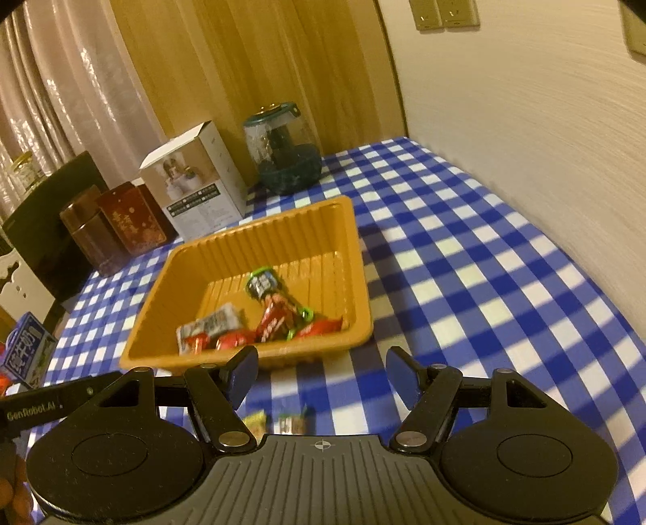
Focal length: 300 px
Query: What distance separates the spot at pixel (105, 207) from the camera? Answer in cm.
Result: Approx. 49.2 cm
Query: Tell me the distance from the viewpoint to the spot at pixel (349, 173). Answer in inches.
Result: Approx. 21.9 in
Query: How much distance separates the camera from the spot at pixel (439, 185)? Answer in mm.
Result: Approx. 444 mm
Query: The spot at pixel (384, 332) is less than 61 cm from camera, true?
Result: Yes
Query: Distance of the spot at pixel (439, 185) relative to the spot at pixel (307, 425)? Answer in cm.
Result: Approx. 39.8 cm
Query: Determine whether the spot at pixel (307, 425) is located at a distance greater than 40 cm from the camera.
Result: No
